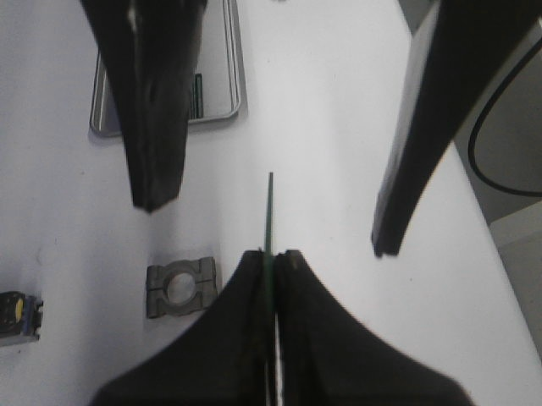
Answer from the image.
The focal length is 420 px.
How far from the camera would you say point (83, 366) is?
~30.1 cm
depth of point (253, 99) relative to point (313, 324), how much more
~32.4 cm
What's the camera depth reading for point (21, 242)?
~34.8 cm
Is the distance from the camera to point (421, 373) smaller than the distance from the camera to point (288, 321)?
Yes
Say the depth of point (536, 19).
~8.7 cm
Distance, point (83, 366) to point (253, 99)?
~26.3 cm
